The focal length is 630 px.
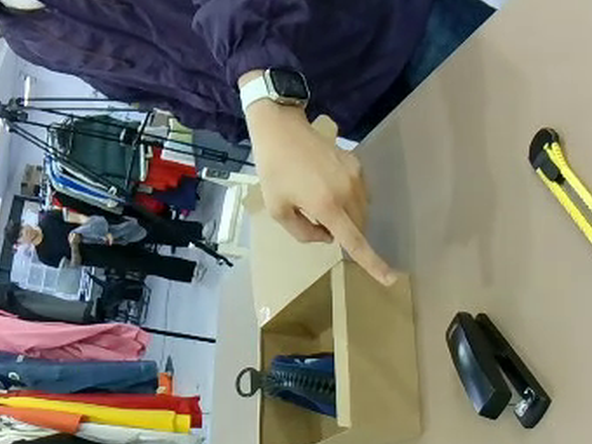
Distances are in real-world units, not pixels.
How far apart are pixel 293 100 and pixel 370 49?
0.329 m

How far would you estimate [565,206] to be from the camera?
486 mm

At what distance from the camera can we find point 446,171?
2.211 ft

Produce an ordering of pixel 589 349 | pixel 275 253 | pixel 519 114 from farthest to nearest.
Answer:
pixel 275 253, pixel 519 114, pixel 589 349

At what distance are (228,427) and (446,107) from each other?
742mm

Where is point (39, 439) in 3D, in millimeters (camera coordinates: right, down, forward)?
(-871, 722, 1929)

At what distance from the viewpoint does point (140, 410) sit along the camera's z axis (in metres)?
2.074

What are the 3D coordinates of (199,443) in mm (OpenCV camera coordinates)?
(-341, 778, 2123)

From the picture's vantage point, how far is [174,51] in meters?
0.796

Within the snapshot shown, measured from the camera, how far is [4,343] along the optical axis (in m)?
2.141

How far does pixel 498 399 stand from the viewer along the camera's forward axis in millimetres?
460

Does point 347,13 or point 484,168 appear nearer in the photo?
point 484,168

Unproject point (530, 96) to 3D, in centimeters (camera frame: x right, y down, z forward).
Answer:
(22.1, -12.3, 56.7)

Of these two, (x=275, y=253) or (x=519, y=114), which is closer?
(x=519, y=114)

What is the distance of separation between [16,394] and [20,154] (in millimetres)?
4380

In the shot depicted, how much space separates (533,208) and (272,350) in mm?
430

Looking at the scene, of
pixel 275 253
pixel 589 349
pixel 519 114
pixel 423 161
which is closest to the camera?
pixel 589 349

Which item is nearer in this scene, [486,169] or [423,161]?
[486,169]

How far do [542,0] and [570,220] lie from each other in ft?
0.763

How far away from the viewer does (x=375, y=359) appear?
2.035 ft

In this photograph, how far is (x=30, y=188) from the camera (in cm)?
576.8

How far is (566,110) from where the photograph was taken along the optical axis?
20.52 inches
